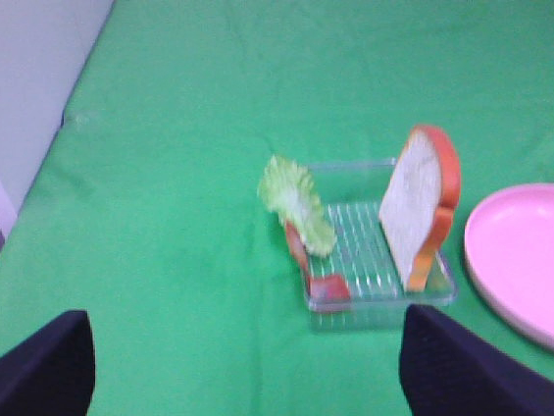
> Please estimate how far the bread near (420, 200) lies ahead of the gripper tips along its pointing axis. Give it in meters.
0.321 m
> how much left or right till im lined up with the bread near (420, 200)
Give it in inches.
Right by 6.6 in
